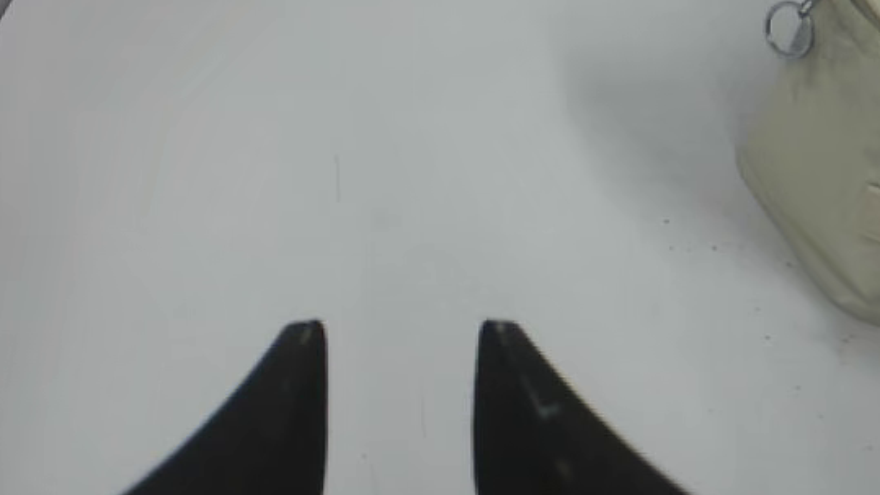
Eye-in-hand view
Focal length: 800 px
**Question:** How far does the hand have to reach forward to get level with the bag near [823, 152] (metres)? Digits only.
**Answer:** 0.286

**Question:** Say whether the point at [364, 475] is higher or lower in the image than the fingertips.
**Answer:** lower

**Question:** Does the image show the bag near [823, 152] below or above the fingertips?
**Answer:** above

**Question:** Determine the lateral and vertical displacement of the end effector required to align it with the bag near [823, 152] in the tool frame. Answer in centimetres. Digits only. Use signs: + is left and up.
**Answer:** -22.0, -7.0

